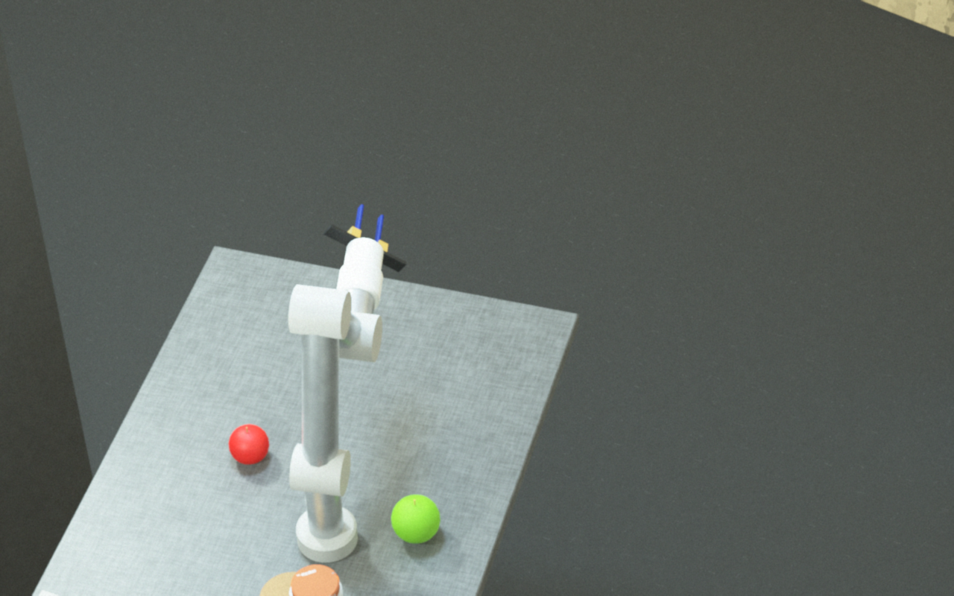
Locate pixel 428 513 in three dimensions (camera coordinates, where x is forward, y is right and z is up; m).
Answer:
(3.663, -0.072, -0.323)

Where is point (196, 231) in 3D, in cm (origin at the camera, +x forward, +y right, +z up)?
(532.3, -61.1, 14.5)

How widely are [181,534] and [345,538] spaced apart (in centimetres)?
26.0

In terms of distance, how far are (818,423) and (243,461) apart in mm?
1507

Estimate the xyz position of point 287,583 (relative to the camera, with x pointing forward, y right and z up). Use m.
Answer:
(3.648, -0.283, -0.426)

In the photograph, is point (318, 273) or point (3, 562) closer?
point (318, 273)

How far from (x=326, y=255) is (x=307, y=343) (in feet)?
5.903

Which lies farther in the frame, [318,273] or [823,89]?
[823,89]

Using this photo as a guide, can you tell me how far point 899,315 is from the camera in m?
5.090

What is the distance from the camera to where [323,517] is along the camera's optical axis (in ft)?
11.911

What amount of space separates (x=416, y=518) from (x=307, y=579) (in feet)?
0.759

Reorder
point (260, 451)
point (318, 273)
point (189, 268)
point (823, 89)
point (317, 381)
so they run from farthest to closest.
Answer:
1. point (823, 89)
2. point (189, 268)
3. point (318, 273)
4. point (260, 451)
5. point (317, 381)

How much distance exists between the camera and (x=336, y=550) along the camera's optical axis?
12.006 ft

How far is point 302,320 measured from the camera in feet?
11.284

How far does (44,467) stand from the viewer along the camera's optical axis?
4.505m

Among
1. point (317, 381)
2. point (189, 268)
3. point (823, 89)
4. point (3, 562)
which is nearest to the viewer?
point (317, 381)

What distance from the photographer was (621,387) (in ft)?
16.291

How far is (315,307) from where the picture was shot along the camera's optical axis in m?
3.434

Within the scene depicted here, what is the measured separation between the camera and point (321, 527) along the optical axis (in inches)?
143.55

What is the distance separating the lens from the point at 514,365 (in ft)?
12.992

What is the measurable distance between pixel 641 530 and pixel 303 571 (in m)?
1.318

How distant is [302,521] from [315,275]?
0.568 meters
